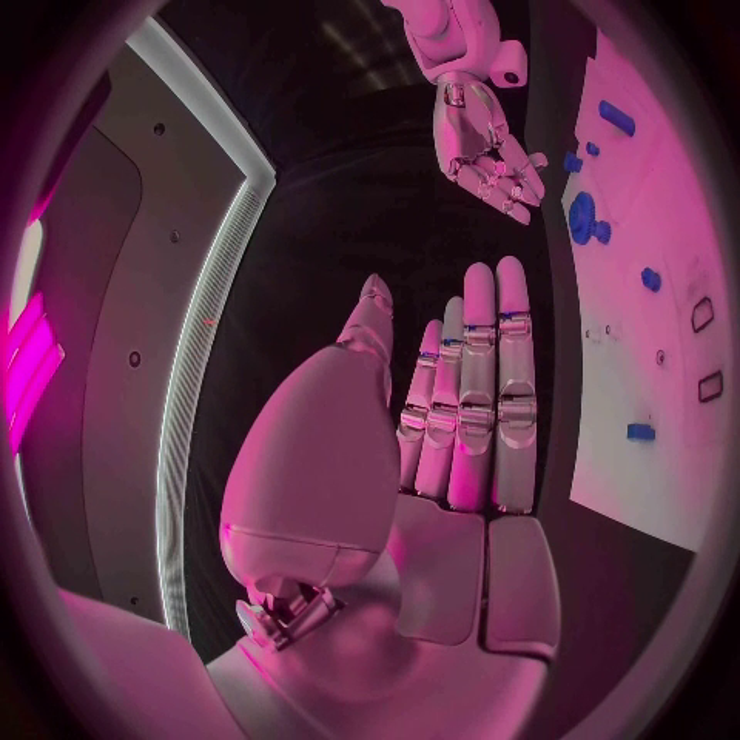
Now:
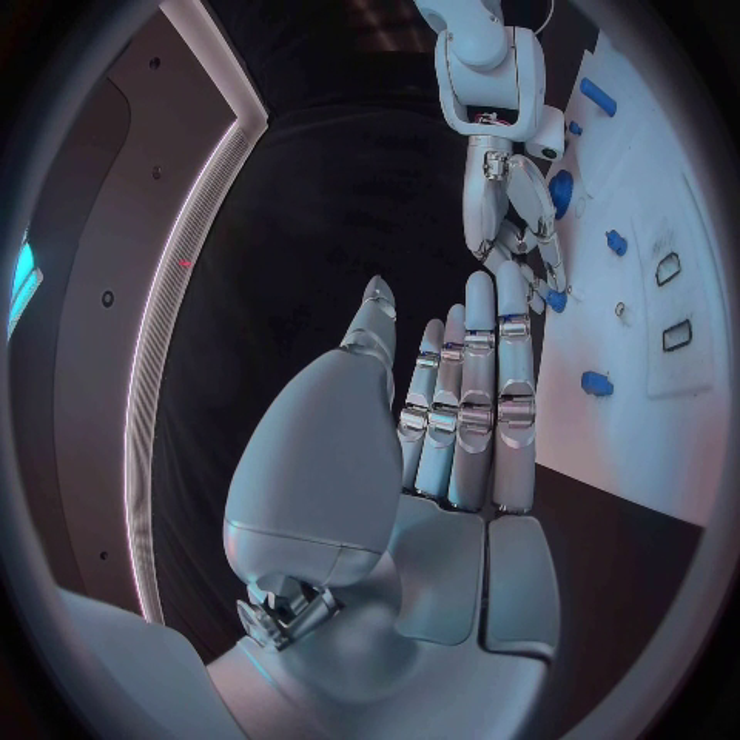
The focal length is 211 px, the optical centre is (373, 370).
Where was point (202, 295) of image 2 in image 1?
[227, 352]
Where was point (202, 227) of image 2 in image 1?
[222, 284]
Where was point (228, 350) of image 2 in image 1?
[258, 407]
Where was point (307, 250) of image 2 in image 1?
[329, 302]
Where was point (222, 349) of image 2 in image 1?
[252, 406]
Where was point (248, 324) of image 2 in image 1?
[277, 381]
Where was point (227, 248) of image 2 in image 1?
[249, 305]
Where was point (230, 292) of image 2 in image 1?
[255, 348]
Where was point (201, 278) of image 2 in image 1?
[225, 335]
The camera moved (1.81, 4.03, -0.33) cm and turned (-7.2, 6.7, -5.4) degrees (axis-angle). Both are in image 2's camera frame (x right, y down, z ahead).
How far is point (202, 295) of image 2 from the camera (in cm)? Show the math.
In image 1: (227, 352)
Lens distortion: too large to triangulate
Estimated depth ≈ 80.4 cm
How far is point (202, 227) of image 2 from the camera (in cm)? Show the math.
In image 1: (222, 284)
Lens distortion: too large to triangulate
Estimated depth ≈ 90.1 cm
